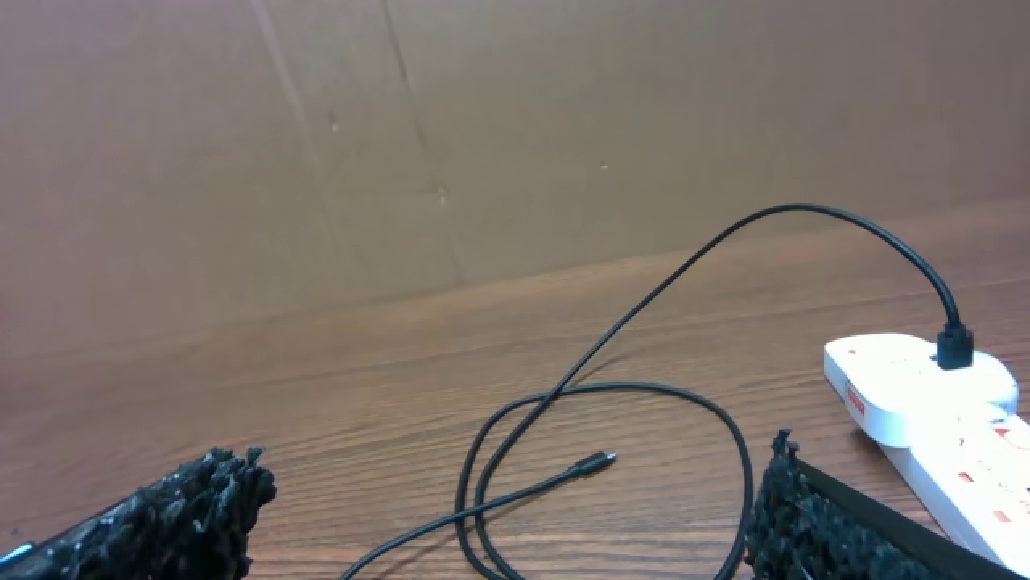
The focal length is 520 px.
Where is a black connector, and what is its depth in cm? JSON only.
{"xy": [956, 335], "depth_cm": 25.7}
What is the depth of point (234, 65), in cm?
58.8
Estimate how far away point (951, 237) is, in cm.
49.4
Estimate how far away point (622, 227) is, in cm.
61.0
